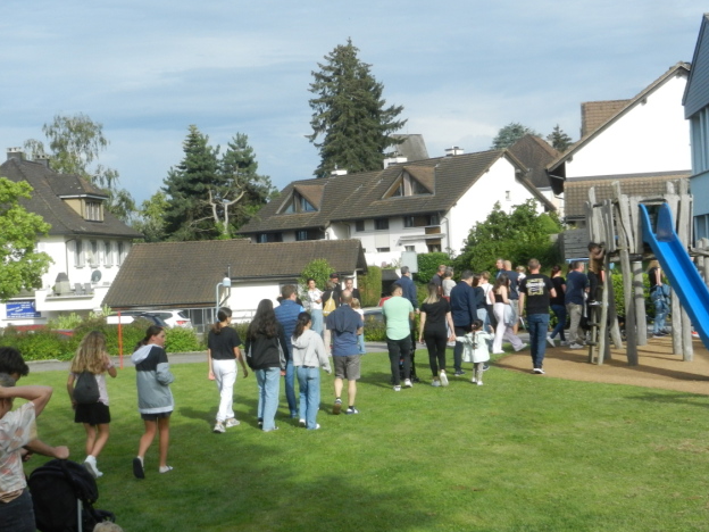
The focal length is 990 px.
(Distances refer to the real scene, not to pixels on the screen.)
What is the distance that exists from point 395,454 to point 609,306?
28.8 ft

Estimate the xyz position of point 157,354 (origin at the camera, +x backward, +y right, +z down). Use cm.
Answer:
(-1165, -231, 103)

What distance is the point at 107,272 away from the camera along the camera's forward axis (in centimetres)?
7069

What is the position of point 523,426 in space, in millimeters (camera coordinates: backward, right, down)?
(-13051, 2216, 2111)

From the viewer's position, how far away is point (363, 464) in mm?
11427

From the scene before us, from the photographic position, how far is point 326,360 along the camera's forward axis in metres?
14.1

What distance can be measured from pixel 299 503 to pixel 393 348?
7.28m

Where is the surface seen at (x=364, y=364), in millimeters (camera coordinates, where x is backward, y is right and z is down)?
(-22075, 215, 2184)

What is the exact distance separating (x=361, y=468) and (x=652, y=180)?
38667 mm

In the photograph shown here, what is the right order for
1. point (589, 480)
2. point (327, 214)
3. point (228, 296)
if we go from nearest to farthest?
point (589, 480) → point (228, 296) → point (327, 214)

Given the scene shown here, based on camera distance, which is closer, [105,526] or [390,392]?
[105,526]

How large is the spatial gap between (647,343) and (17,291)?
3320 cm

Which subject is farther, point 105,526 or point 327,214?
point 327,214

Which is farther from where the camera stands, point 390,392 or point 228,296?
point 228,296

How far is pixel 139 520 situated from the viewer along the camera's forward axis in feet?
32.0

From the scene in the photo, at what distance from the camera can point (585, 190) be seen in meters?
47.0

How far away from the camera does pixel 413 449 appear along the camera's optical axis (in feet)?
39.6

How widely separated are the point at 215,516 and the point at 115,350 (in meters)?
23.1

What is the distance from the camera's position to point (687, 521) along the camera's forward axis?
826 centimetres

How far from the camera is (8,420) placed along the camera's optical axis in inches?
251

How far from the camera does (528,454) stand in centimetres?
1133

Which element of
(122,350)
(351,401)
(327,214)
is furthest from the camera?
(327,214)

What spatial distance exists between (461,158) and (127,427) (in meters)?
58.4
